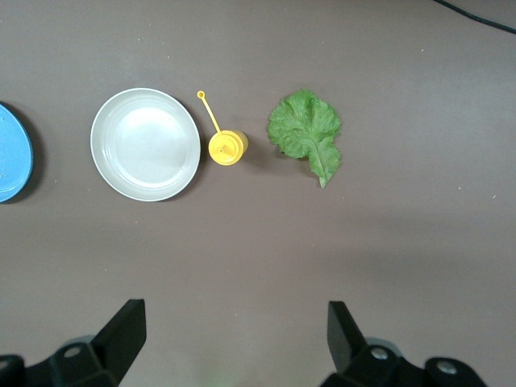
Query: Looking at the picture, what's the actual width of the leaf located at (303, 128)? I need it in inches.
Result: About 5.7 inches
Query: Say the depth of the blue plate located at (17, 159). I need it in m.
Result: About 0.574 meters
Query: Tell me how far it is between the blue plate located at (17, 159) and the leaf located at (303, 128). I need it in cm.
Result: About 52.9 centimeters
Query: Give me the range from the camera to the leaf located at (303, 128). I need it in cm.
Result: About 54.0 centimeters
